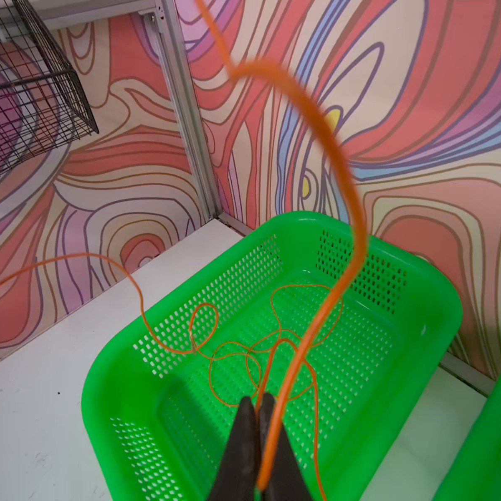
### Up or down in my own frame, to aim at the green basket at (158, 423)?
Down.

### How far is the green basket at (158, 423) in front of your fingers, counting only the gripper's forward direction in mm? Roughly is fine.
155 mm.

